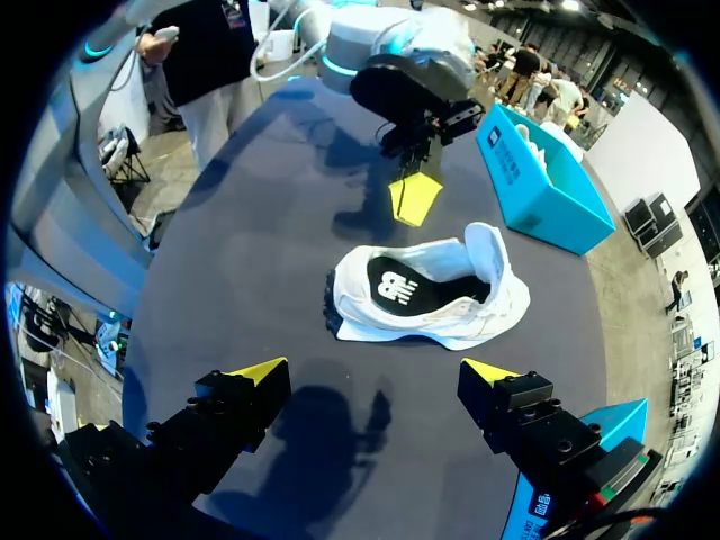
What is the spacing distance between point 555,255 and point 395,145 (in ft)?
1.495

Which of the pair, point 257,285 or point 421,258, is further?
point 257,285

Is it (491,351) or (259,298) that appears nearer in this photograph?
(259,298)

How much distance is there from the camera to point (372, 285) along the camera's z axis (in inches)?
9.23

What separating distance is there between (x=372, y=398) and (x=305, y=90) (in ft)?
2.711

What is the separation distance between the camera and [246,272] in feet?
0.970

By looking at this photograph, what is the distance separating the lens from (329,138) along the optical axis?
0.447 m

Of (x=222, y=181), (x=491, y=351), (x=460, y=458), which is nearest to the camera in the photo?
(x=460, y=458)

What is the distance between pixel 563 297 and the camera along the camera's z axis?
0.388 metres

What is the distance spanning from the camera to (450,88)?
167 millimetres

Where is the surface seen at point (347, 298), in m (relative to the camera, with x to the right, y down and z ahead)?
(-0.026, 0.020, 0.210)

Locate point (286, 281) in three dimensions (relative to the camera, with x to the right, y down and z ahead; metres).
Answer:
(-0.120, 0.007, 0.302)

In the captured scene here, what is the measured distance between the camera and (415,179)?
17.4 cm

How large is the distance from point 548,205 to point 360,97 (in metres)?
0.383

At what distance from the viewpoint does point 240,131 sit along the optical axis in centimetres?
42.6

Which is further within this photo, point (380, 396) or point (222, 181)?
point (222, 181)

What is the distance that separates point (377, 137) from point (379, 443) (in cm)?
57.3

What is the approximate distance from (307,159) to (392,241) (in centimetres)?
24.0

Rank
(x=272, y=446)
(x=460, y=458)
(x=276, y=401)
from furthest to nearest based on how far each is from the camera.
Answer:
1. (x=460, y=458)
2. (x=272, y=446)
3. (x=276, y=401)

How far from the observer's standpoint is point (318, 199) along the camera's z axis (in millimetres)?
369

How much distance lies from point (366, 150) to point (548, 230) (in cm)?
42.9

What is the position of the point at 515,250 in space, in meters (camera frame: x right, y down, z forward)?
(0.277, -0.052, 0.409)

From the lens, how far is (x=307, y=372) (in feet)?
0.852
